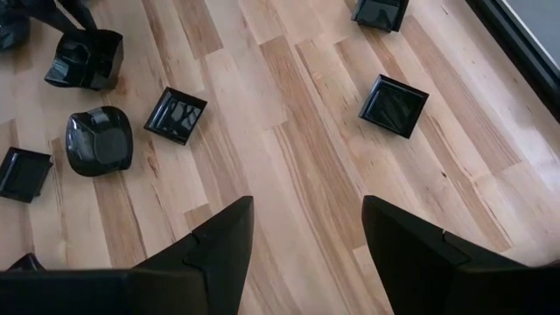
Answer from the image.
Prompt: Ignoring left-right and up-down, how far ahead of the fingers along the gripper's axis is the glossy black mini plate located at (395, 101) (mm)? Number only.
Response: 242

Prompt: How far is the square plate located at (26, 164) laterally from where the fingertips are (mm)? Number only. Count right as positive.
Response: -344

Prompt: How far left or right of the fingertips is the glossy black mini plate located at (395, 101) (mm)? Number only. Use signs: + is right.
Response: +120

Prompt: What is the forward (approach-axis) distance from the jaw tips to the square plate located at (26, 164) (mm)? Number only.
Response: 237

